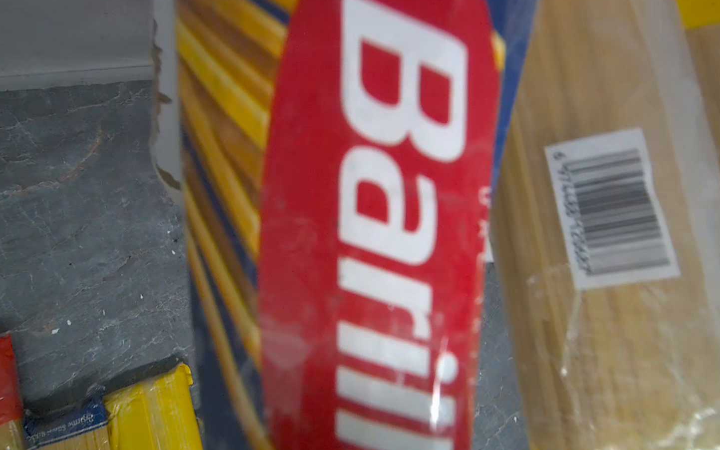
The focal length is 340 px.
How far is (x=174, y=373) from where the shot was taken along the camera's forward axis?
34.8 centimetres

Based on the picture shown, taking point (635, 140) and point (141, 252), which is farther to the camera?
point (141, 252)

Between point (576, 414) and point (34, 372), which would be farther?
point (34, 372)

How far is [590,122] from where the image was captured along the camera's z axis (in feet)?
0.33

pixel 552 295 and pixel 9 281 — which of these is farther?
pixel 9 281

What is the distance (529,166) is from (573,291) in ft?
0.12

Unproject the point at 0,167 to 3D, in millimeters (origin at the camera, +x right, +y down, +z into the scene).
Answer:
(-405, -60, 353)

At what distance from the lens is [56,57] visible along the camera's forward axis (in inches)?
15.28

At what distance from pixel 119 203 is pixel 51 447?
9.43 inches

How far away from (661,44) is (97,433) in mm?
463

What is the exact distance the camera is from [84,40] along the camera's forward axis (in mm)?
383

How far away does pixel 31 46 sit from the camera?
367 mm

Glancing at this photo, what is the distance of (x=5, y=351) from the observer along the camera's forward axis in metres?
0.30

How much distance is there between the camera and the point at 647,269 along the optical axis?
9.3 cm

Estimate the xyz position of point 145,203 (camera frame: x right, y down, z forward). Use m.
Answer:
(-0.263, -0.024, 0.395)

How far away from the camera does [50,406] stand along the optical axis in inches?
12.65

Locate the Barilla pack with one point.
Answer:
(378, 264)

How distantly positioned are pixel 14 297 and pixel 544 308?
0.48 m
